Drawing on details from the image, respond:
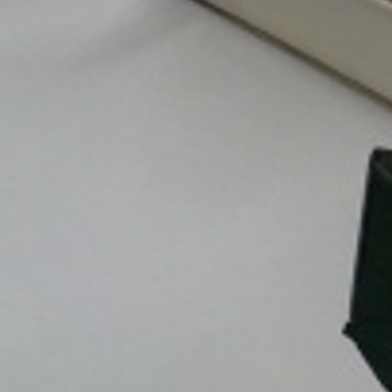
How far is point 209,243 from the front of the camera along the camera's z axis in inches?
12.93

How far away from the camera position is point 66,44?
425mm

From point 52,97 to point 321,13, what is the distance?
5.67 inches

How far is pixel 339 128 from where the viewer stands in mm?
414

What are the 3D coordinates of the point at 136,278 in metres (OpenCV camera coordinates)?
(-0.023, 0.031, 0.304)

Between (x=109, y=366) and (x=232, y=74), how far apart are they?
0.206 m

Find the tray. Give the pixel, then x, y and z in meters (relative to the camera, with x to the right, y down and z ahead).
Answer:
(366, 13), at (0.080, -0.087, 0.417)

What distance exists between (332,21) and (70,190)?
0.568 feet

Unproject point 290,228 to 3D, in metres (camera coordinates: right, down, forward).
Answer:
(0.037, 0.014, 0.346)

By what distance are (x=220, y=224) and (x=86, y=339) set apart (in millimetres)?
87

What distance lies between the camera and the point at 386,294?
0.106 m

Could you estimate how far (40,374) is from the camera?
261mm

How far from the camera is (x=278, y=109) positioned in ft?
1.365

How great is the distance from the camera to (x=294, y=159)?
1.266 feet

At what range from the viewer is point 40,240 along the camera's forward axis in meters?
0.309

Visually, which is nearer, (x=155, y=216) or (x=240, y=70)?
(x=155, y=216)

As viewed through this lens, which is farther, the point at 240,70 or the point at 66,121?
the point at 240,70

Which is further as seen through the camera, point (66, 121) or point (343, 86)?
point (343, 86)
